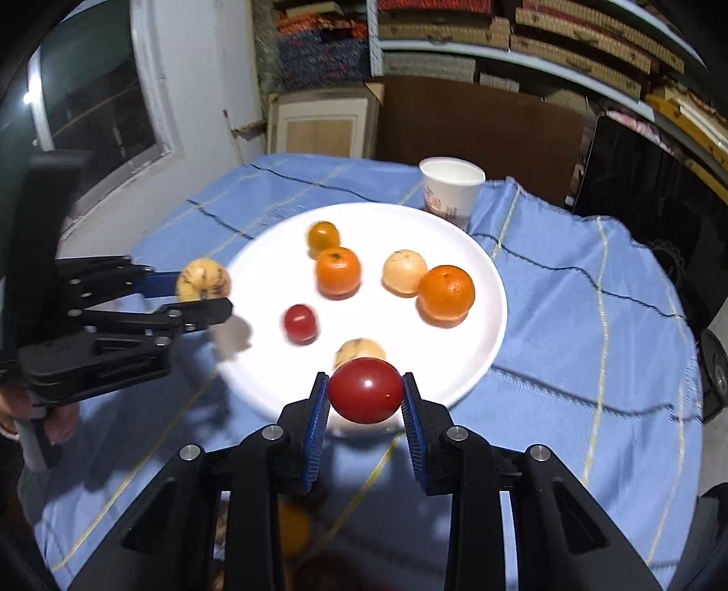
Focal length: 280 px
Compute the depth of the red tomato at (365, 390) in camera coordinates. Roughly is fine. Write numbers in words.
Answer:
One hundred three millimetres.
Is it the spot at (201, 403) or the spot at (177, 318) that's closer to the camera?
Answer:
The spot at (177, 318).
Calculate the distance from the red tomato at (365, 390) to the spot at (434, 191). Roughly is fine. Write numbers in words.
Answer:
Two hundred forty-six millimetres.
how much further back is the spot at (434, 191) compared to the spot at (486, 302)
Roughly is fine. Write numbers in words.
Answer:
Fifty-one millimetres.
